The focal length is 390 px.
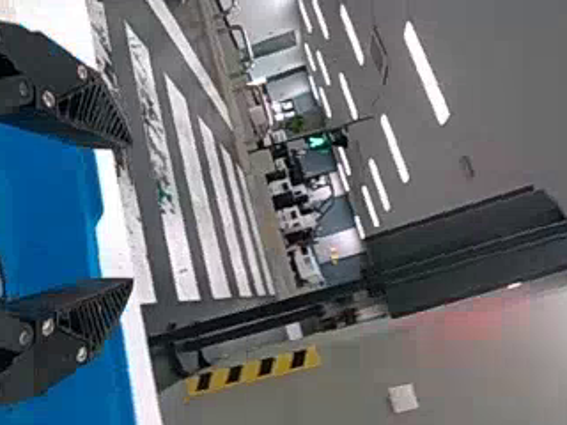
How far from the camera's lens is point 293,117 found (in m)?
7.942

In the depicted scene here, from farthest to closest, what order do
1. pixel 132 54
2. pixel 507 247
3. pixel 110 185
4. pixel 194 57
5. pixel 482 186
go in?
pixel 194 57
pixel 482 186
pixel 132 54
pixel 507 247
pixel 110 185

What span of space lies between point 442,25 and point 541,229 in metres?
3.080

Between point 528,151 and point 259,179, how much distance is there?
5235 mm

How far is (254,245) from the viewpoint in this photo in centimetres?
579.8

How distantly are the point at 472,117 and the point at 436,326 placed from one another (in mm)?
2480

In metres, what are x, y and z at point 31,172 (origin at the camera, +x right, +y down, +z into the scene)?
(-0.212, -0.033, 0.307)

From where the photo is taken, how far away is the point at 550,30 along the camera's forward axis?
2.508 meters

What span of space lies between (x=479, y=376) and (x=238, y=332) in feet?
4.246

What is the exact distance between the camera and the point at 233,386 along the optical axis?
2.191 metres

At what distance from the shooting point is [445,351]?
208.0 cm

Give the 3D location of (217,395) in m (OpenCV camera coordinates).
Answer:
(-0.386, 1.057, 2.191)

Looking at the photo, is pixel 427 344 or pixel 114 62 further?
pixel 114 62

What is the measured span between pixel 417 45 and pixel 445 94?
2.305ft

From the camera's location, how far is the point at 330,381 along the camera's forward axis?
2.125 m

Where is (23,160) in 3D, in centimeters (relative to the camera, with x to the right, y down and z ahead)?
(-21.8, -4.4, 30.8)

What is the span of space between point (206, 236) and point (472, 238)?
244.5 cm

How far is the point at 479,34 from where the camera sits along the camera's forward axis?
10.635ft

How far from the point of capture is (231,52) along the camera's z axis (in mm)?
7625

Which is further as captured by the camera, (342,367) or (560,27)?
(560,27)

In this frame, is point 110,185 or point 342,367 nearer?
point 110,185

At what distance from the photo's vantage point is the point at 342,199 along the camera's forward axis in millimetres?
9569

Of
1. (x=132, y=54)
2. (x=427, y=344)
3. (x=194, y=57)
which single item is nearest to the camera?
(x=427, y=344)
